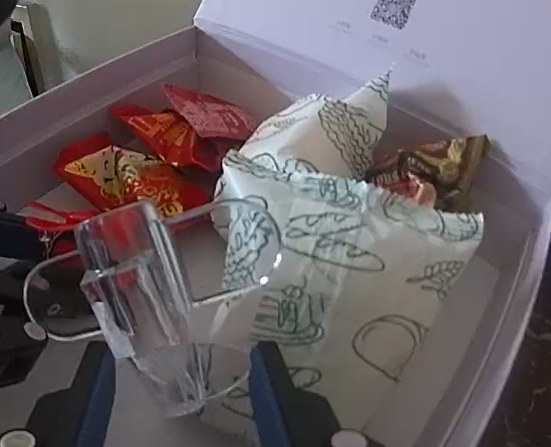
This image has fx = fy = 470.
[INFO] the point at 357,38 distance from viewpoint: 22.2 cm
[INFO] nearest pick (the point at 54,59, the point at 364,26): the point at 364,26
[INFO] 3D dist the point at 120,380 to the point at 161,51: 18.0 cm
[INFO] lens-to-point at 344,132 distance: 18.2 cm
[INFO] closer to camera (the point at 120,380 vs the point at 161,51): the point at 120,380
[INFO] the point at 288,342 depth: 12.7 cm
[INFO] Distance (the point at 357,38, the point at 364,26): 0.8 cm
